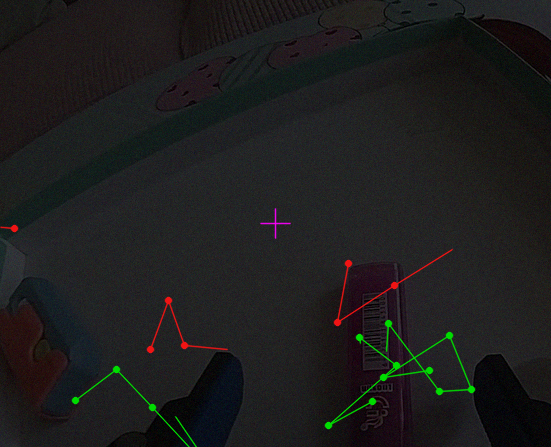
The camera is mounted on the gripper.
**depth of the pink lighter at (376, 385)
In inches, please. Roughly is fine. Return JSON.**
{"value_in": 5}

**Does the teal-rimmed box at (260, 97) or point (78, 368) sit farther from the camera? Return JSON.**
{"value": "teal-rimmed box at (260, 97)"}

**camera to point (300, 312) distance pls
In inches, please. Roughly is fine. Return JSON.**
{"value_in": 6}

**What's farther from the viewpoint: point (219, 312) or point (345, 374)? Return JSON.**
{"value": "point (219, 312)"}

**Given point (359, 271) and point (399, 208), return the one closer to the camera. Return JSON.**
{"value": "point (359, 271)"}

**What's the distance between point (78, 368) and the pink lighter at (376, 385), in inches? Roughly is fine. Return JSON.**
{"value_in": 5}

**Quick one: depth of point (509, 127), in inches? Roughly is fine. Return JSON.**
{"value_in": 7}

